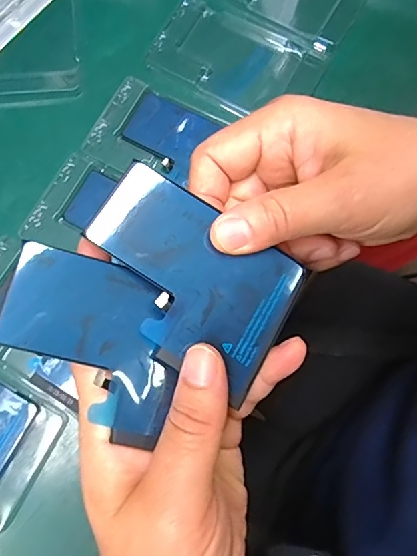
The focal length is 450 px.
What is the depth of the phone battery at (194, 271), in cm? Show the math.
Endpoints: (87, 226), (272, 346)
Real size ≈ 9.0 cm
Apparent size = √((272 − 87)² + (346 − 226)²) = 221 px
Depth = focal length × real size / apparent size = 450 × 9.0 / 221 = 18.3 cm
